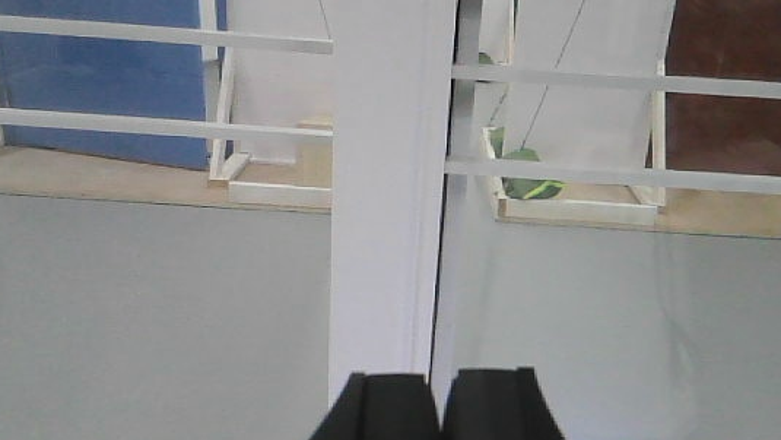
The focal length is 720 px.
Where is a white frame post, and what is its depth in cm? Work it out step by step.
Pixel: (381, 167)
Edges: (335, 157), (445, 161)
Apparent span = √((445 − 335)² + (161 − 157)²) = 110 px
Actual span ≈ 7.3 cm
Depth = focal length × actual span / apparent span = 720 × 7.3 / 110 = 47.8 cm
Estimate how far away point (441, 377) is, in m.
0.571
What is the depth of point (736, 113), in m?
0.480
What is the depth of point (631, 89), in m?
0.480
